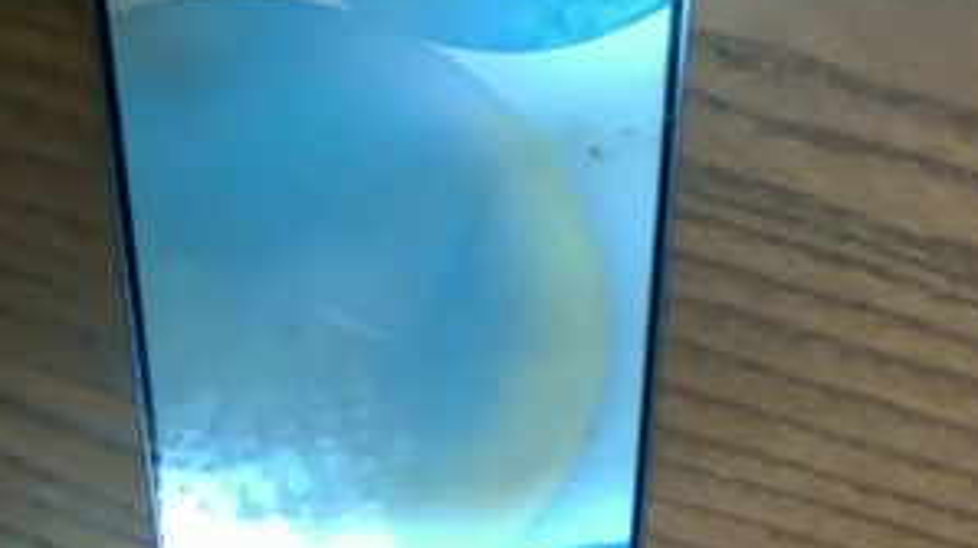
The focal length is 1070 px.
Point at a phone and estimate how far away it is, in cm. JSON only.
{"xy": [392, 27], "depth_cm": 13.6}
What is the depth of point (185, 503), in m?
0.160
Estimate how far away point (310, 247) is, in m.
0.146
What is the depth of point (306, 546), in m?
0.165
